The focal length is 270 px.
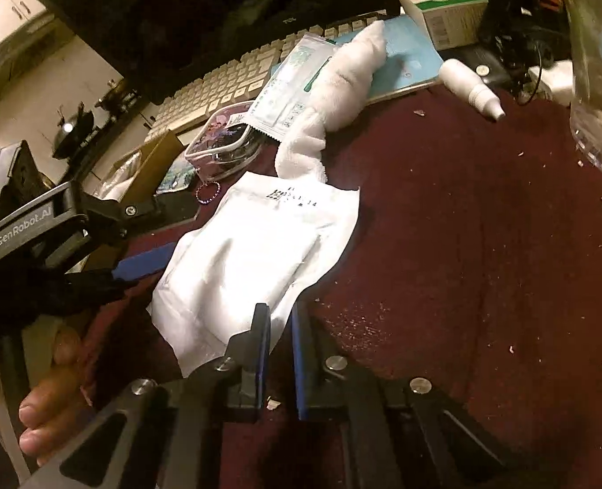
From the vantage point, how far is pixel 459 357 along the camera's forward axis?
9.1cm

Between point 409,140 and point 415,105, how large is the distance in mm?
44

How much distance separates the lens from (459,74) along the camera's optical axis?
14.3cm

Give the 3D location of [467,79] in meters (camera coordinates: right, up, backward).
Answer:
(0.119, 0.113, -0.138)

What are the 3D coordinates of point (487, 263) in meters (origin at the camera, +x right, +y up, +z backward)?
(0.087, -0.009, -0.105)

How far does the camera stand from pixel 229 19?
0.287 meters

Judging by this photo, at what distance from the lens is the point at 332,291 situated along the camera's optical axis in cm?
13.5

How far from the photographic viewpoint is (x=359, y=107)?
7.08 inches

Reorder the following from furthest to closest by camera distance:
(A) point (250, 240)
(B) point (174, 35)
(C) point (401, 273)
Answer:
(B) point (174, 35) > (A) point (250, 240) > (C) point (401, 273)

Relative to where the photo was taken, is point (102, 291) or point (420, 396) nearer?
point (420, 396)

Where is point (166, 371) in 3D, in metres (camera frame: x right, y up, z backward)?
(-0.087, -0.085, -0.150)

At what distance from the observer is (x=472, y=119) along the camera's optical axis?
149 millimetres

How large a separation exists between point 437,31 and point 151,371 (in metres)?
0.343

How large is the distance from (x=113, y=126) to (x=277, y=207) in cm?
126.5

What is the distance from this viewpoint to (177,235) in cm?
22.6

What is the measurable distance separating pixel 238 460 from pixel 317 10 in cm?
46.3

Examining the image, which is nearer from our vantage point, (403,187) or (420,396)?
(420,396)

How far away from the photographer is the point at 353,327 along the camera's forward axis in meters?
0.119

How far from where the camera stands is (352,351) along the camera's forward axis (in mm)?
113

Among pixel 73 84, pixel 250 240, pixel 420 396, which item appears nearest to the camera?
pixel 420 396

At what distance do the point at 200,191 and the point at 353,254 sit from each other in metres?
0.161

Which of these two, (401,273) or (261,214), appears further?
(261,214)

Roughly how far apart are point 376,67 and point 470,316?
187mm
